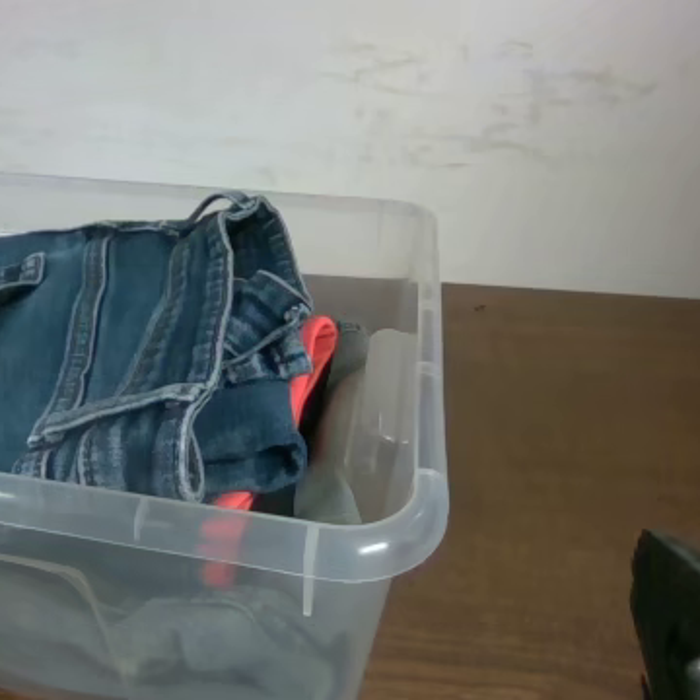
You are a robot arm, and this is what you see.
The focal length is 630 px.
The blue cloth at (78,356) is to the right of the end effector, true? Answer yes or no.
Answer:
No
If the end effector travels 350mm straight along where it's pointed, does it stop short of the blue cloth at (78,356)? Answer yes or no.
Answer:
No
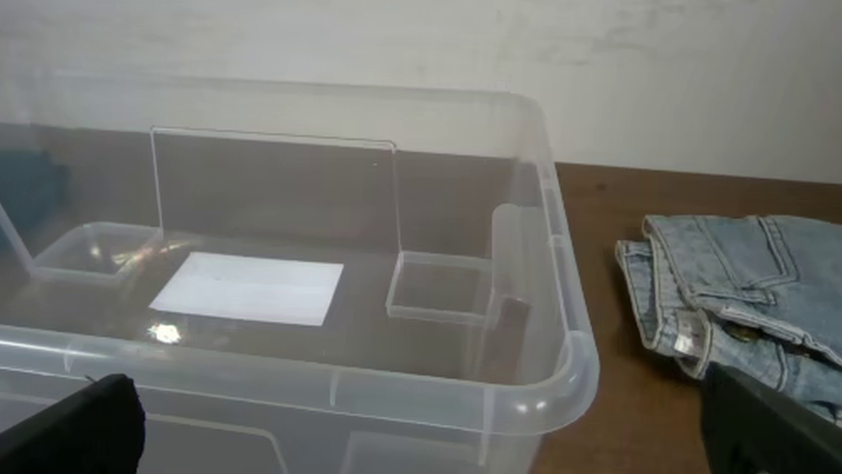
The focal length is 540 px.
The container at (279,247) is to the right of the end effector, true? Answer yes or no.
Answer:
No
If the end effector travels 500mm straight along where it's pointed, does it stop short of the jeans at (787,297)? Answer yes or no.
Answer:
No
